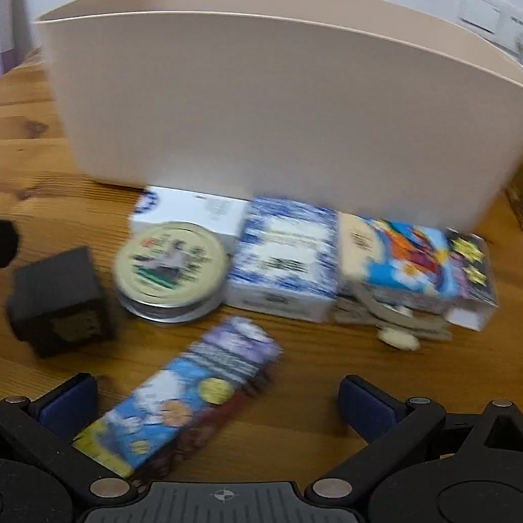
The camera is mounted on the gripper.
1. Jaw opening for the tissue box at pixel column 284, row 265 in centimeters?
4.8 centimetres
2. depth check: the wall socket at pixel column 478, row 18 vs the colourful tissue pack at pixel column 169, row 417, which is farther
The wall socket
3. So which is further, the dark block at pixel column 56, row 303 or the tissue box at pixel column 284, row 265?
The tissue box
